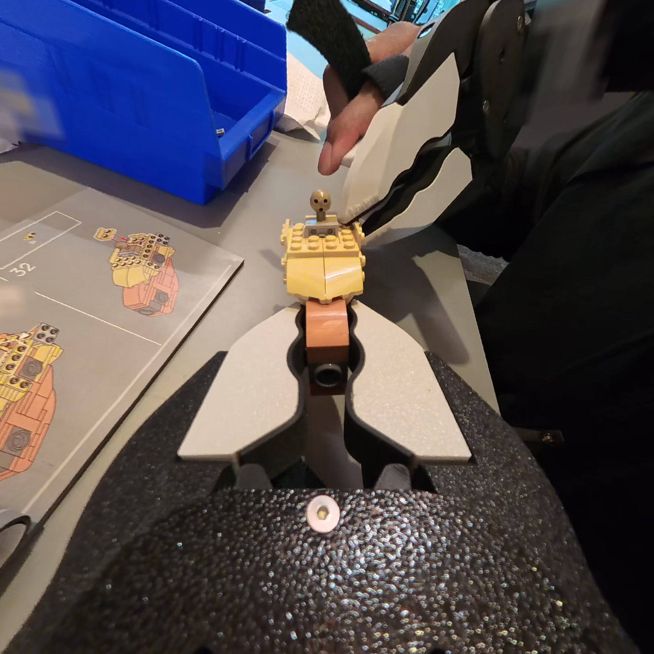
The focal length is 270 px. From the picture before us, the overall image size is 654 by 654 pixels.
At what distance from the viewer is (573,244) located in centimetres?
22.7

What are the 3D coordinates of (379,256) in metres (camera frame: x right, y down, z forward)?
(0.057, -0.075, 0.293)

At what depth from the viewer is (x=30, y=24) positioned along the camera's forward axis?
0.16m

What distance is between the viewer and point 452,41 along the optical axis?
0.418 ft

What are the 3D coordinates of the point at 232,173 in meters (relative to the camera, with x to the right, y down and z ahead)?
(-0.080, -0.129, 0.230)

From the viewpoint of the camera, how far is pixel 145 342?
6.28 inches

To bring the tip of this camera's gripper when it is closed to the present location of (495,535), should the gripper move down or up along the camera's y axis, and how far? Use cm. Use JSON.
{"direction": "down", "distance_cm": 4.6}

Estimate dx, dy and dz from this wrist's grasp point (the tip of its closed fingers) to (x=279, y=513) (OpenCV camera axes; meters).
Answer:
(-0.008, 0.044, -0.094)

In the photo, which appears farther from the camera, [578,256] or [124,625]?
[578,256]

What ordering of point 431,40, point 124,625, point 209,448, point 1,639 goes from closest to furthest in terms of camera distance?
1. point 124,625
2. point 209,448
3. point 1,639
4. point 431,40

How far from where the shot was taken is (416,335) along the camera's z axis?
0.24 metres

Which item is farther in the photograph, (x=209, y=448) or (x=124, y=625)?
(x=209, y=448)

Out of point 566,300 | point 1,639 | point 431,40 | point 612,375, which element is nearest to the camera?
point 1,639

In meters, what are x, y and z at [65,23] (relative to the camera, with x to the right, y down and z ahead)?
(-0.146, -0.170, 0.154)

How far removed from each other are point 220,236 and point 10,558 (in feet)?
0.69

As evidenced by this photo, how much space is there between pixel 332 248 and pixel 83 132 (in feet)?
0.76

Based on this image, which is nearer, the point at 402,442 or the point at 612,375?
the point at 402,442

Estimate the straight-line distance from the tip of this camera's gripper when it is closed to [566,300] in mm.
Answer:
205

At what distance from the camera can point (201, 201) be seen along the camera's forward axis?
239mm

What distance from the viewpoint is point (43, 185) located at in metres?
0.20

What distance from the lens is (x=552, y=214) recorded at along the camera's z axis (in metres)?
0.26

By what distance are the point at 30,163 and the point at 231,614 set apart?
315 millimetres

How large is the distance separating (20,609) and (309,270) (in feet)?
0.53

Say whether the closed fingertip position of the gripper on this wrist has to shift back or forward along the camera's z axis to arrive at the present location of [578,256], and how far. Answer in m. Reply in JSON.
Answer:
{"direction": "forward", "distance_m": 0.077}

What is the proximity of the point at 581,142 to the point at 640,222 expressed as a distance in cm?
14.7

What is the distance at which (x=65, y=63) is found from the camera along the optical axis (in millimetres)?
170

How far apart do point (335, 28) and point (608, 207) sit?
0.23 meters
